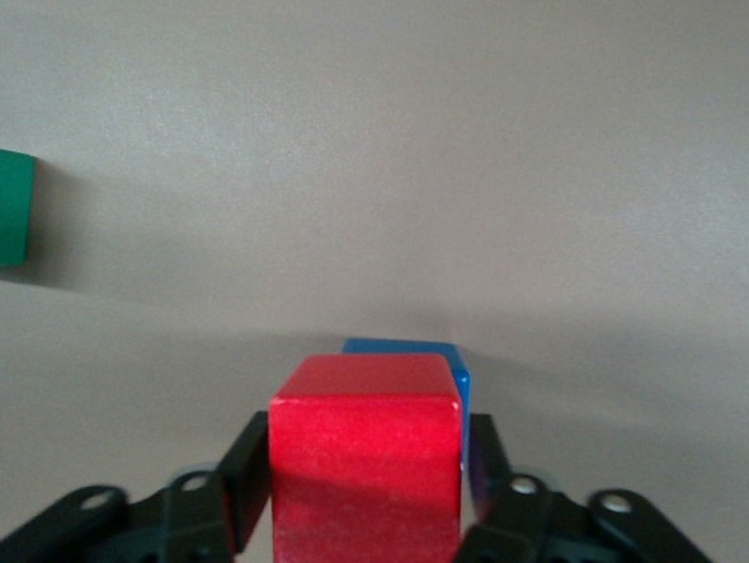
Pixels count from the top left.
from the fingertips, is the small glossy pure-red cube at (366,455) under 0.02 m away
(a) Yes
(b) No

(b)

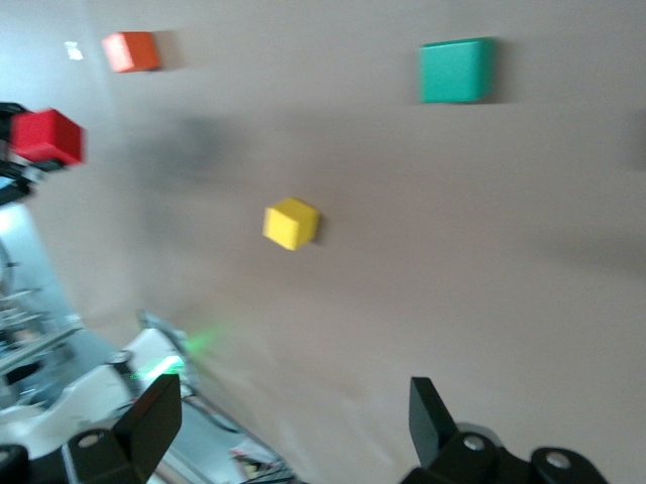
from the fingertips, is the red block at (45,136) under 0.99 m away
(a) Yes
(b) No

(a)

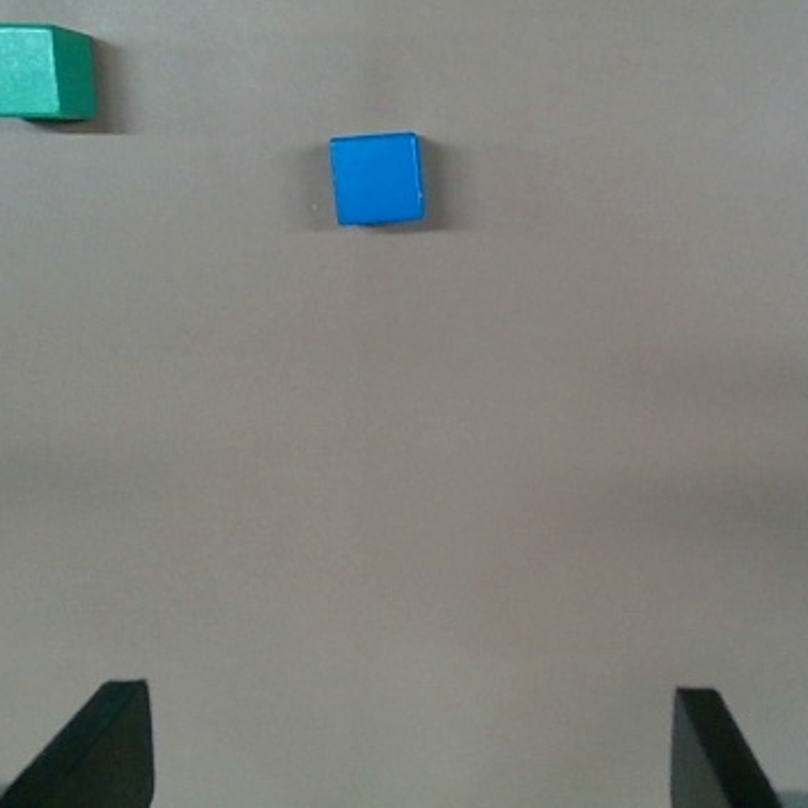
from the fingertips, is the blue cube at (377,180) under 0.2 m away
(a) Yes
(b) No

(b)

